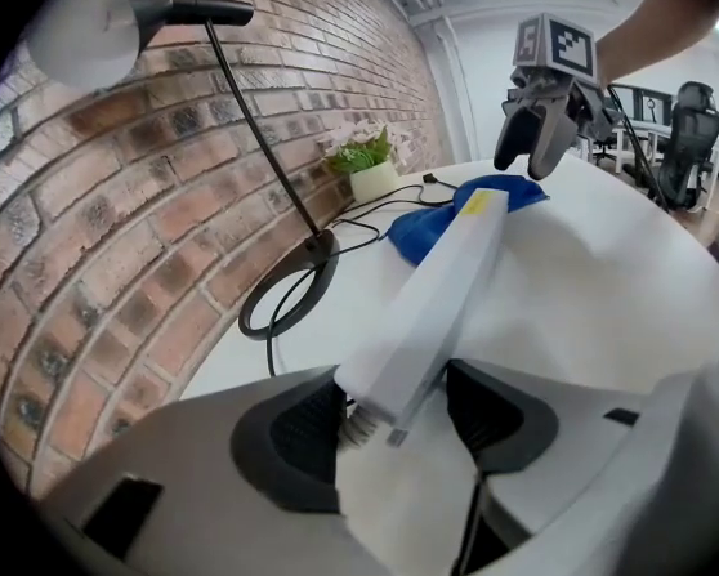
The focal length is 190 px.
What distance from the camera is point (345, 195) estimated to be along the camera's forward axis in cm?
49.1

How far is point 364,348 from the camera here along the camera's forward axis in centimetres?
8.1

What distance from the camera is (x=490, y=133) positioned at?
1868 mm

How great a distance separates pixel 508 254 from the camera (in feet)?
0.49

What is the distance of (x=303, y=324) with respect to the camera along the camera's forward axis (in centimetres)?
20.7

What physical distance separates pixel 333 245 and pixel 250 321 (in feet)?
0.52

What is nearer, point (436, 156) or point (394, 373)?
point (394, 373)

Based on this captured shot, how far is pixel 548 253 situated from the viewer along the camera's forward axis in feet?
0.41

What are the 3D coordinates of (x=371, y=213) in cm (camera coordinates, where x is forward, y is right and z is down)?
(37.9, 2.2, -15.3)

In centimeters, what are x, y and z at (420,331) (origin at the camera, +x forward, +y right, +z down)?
(8.0, 2.6, 1.9)

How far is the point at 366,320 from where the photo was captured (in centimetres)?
17.3

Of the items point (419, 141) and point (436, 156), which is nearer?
point (419, 141)

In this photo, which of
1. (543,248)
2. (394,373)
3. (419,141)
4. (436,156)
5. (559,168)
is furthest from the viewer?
(436,156)

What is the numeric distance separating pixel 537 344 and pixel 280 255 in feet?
1.25

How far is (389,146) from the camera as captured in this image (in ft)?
1.25

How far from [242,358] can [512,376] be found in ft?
0.81

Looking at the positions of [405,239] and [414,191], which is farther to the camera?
[414,191]

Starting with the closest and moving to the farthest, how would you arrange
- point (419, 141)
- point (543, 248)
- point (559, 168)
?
point (543, 248)
point (559, 168)
point (419, 141)

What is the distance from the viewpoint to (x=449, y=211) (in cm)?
18.8

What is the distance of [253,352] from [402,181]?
51.9cm

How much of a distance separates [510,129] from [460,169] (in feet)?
0.89

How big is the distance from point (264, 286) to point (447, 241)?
0.28m

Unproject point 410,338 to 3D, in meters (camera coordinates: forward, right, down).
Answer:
(0.079, 0.021, 0.022)
